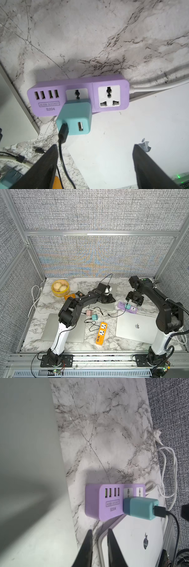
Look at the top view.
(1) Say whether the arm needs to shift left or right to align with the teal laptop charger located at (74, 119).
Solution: Left
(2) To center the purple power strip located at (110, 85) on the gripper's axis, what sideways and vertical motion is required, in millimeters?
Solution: Right 21 millimeters, then up 25 millimeters
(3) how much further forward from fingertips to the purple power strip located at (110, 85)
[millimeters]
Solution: 85 millimeters
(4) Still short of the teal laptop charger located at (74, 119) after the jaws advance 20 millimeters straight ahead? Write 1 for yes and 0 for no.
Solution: 1
